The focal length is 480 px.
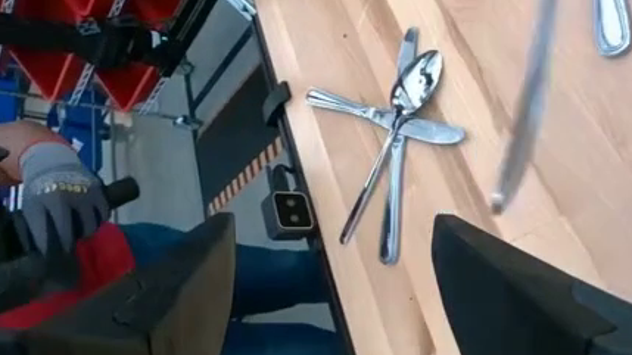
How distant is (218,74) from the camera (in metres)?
2.587

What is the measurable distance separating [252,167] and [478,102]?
6.174ft

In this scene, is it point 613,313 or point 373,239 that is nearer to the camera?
point 613,313

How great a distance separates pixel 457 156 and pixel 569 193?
90 millimetres

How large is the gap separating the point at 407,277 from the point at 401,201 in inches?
2.62

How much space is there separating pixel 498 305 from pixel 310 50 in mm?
506

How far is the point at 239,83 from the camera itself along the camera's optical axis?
94.26 inches

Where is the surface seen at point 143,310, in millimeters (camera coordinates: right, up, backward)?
(-22, -17, -60)

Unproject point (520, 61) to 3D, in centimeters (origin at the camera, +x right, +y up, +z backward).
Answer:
(15.1, 8.7, -35.5)

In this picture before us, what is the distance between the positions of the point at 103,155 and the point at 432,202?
3744mm

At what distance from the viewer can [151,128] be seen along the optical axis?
10.973 feet

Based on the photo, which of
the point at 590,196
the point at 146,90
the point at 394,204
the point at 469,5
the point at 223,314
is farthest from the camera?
the point at 146,90

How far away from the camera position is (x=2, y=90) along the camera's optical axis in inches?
82.07

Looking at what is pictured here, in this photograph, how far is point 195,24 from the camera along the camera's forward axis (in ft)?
2.663

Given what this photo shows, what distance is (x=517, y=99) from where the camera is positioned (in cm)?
35.5

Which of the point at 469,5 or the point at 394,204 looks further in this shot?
the point at 394,204

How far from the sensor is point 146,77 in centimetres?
222.0

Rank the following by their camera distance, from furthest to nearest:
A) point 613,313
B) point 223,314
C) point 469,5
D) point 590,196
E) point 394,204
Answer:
point 394,204
point 469,5
point 590,196
point 223,314
point 613,313

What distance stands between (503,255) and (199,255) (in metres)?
0.052

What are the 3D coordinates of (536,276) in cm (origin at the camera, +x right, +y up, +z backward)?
(3.4, -1.5, -7.7)

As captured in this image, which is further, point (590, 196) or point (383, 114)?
point (383, 114)

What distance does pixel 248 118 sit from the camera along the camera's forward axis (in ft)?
7.519

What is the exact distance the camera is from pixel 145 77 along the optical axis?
2.219m
